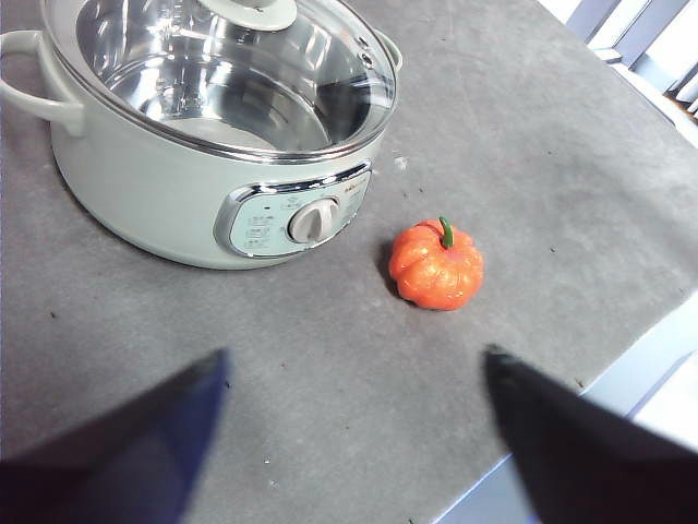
Along the hand's up/down axis, how far is the pot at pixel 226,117 from the gripper's pointing line, in meters?
Answer:
Up 0.035 m.
How much more forward travel do the fingers need to be level with the lid at pixel 303,92, in meters?
Answer:
0.371 m.
Is the fingertip distance to the orange pumpkin shorter than 0.4 m? Write 1 for yes and 0 for no.
Answer:
1
Identify whether the end effector should move up or down in the wrist image to point at the lid at pixel 303,92.
Answer:
Up.
The gripper needs to line up with the pot; what side-to-side move does that take, in meters?
Answer:
Left 0.128 m.
